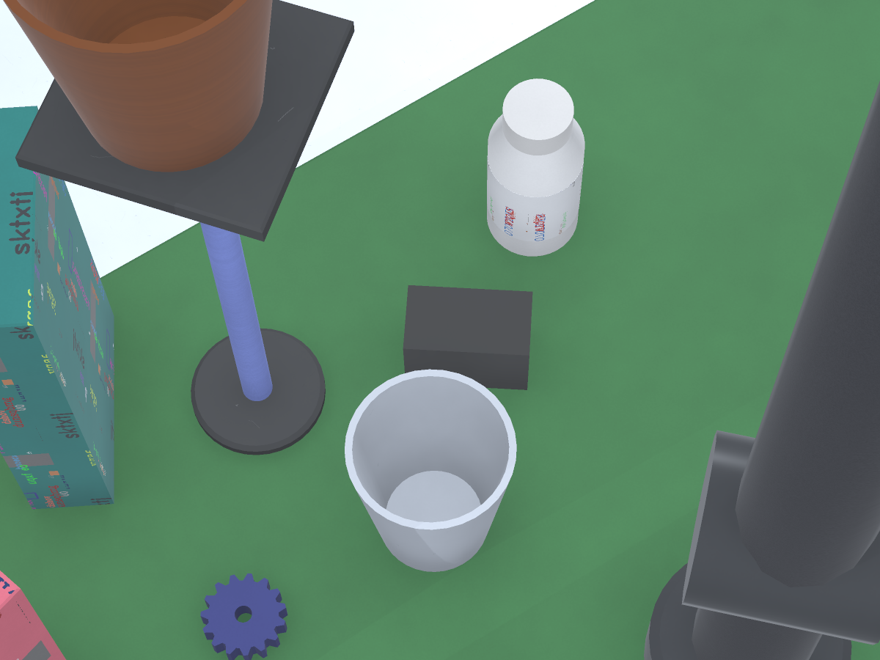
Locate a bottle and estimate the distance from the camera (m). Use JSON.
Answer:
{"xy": [534, 169], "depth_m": 0.883}

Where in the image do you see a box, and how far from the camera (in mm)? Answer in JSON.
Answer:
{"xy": [51, 339], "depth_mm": 770}

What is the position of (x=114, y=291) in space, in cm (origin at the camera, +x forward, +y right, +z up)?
(94.4, -14.9, 1.8)

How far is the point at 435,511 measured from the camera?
893mm

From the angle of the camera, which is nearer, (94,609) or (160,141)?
(160,141)

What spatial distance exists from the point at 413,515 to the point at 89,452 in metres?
0.14

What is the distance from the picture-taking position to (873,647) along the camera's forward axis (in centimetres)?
86.9

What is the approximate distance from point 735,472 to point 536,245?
0.849ft

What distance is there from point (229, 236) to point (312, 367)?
156mm

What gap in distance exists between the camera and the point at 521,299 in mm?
898

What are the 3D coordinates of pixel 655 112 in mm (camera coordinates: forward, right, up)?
(980, 102, 103)

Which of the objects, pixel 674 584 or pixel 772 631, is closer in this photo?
pixel 772 631

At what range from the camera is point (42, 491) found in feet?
2.89

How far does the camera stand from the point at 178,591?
88.4cm

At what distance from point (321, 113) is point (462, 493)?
0.93 meters

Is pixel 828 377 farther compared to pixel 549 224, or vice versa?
pixel 549 224

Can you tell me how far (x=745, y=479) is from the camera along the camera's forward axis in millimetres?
669

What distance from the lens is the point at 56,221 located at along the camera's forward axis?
0.80 meters

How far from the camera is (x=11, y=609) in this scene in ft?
2.23
